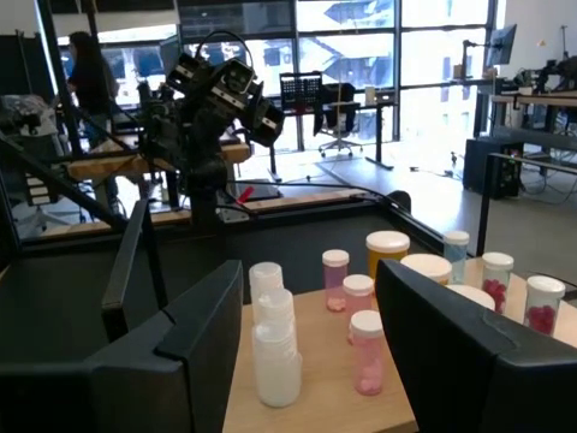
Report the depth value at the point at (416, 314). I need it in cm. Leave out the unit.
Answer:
8.3
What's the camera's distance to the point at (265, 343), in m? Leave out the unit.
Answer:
0.318
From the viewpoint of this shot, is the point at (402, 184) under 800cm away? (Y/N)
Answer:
Y
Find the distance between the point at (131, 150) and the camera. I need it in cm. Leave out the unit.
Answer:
168.4
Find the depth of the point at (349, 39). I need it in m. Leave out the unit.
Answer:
3.795
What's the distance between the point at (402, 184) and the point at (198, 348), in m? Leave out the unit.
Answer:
3.350
